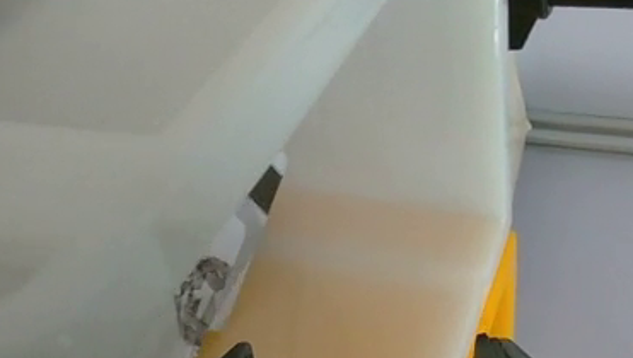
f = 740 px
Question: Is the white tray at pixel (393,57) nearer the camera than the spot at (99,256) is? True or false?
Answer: false

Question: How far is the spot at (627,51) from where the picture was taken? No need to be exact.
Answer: 23 in

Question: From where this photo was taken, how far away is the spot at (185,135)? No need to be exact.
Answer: 3 in

